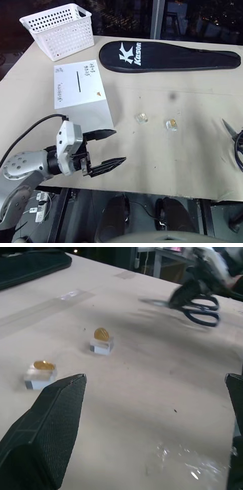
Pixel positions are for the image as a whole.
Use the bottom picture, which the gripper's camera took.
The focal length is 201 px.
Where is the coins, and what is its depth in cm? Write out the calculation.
Location: (43, 365)
Edge pixels: (33, 364), (54, 365)
Size in pixels = sqrt((54 - 33)**2 + (365 - 364)**2) = 21 px
Physical size ~ 2.4 cm
Depth = focal length * physical size / size in pixels = 201 * 2.4 / 21 = 23.0 cm
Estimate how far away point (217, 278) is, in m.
0.325
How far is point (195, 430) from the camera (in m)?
0.218
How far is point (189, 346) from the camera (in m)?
0.353
